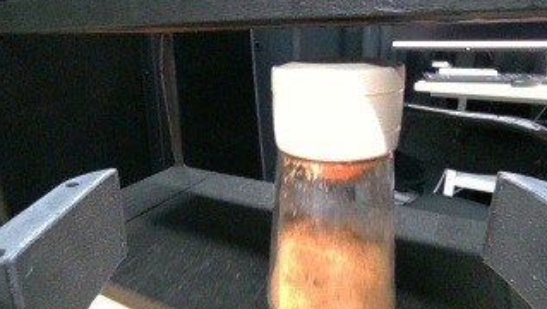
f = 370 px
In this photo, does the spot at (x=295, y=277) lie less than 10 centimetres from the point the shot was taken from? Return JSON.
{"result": false}
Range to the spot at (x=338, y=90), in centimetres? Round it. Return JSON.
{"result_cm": 14}
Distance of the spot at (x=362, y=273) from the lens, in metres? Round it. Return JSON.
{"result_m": 0.16}
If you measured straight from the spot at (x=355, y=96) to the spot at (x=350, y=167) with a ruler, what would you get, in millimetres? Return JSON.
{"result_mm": 28}
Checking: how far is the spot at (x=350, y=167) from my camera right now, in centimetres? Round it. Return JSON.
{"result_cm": 15}
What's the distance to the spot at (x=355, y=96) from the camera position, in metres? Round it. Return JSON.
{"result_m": 0.14}
